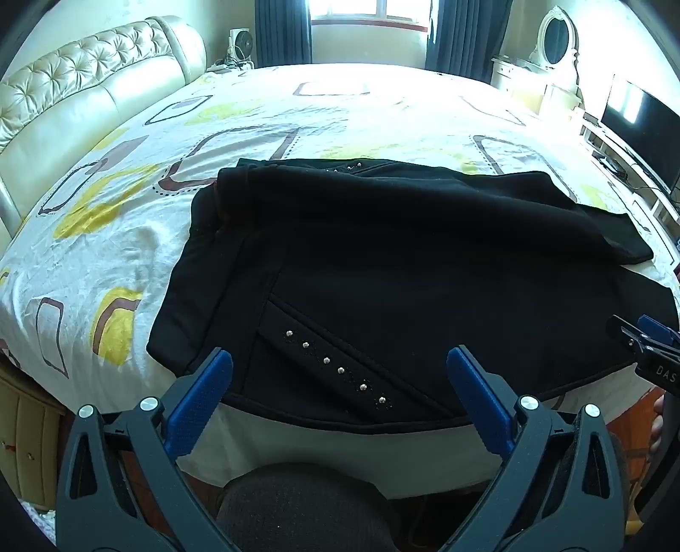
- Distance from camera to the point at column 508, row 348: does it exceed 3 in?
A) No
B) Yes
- B)
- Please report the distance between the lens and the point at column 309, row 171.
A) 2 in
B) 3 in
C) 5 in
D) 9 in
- D)
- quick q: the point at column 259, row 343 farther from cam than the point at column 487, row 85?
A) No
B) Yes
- A)
